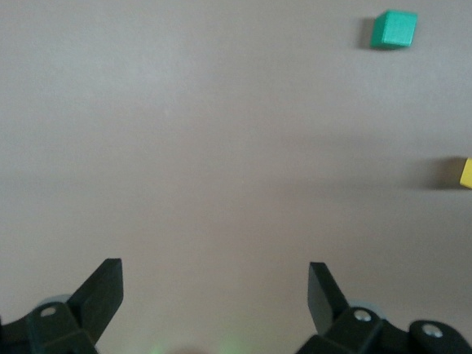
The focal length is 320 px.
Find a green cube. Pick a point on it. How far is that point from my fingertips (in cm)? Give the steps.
Where the fingertips would meet: pixel (215, 281), depth ≈ 16.4 cm
Green cube: pixel (393, 31), depth ≈ 49.7 cm
Forward = object depth − fingertip depth = 49.7 − 16.4 = 33.3 cm
Right of the fingertips ≈ 26.1 cm
Down from the fingertips ≈ -26.9 cm
Total distance = √(forward² + right² + down²) = √(33.3² + 26.1² + (-26.9)²) = 50.1 cm
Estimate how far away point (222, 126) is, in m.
0.58
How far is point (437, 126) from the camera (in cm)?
57.4
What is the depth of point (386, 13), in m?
0.50
